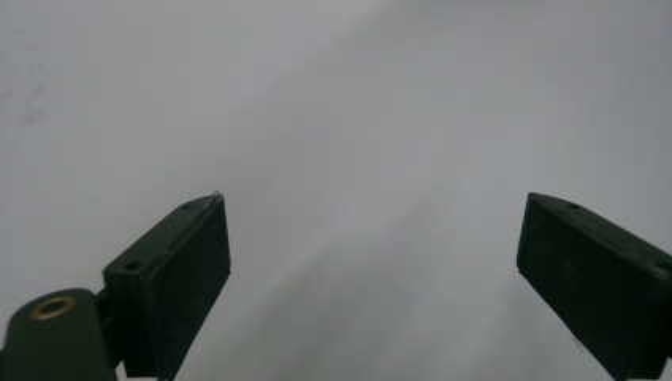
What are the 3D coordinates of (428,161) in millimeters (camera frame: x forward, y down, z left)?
(164, -14, -44)

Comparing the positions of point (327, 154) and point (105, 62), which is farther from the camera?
point (105, 62)

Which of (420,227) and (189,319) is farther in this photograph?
(420,227)

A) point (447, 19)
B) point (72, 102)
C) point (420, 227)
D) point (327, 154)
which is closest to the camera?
point (420, 227)

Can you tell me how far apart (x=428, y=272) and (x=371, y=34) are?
15.4cm

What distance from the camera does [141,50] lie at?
21.9 cm

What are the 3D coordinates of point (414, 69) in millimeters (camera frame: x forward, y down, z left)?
(198, -70, -45)

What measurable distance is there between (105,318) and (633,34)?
286 millimetres

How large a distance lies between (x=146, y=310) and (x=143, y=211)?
4.28 inches

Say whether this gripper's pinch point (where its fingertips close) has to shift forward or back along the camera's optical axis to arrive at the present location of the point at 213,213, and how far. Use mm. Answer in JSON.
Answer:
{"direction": "back", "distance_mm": 27}

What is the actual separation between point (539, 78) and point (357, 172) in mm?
118

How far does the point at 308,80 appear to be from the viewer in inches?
7.76

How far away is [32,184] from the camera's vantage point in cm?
16.7

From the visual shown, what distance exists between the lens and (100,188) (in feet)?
0.541

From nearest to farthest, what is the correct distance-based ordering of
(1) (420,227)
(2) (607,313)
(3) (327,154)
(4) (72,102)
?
1. (2) (607,313)
2. (1) (420,227)
3. (3) (327,154)
4. (4) (72,102)

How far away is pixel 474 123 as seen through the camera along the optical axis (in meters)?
0.175

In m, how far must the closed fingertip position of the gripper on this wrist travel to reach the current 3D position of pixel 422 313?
0.047

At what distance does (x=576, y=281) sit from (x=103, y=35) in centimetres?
28.8

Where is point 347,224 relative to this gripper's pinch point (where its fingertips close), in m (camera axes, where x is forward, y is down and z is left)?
(0.035, 0.007, 0.005)

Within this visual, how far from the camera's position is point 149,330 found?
0.064 metres

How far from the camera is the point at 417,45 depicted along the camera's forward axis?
0.683ft

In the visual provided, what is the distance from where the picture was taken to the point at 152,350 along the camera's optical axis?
6.6 cm

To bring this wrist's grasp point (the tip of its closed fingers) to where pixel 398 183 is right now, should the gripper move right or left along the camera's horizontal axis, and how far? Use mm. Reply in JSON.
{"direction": "right", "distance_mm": 19}

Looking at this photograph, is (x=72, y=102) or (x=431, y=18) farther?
(x=431, y=18)

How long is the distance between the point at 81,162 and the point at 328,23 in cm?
16.5

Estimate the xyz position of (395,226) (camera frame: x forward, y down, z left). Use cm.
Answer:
(14.7, 1.5, -2.5)

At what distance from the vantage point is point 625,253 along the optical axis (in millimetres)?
66
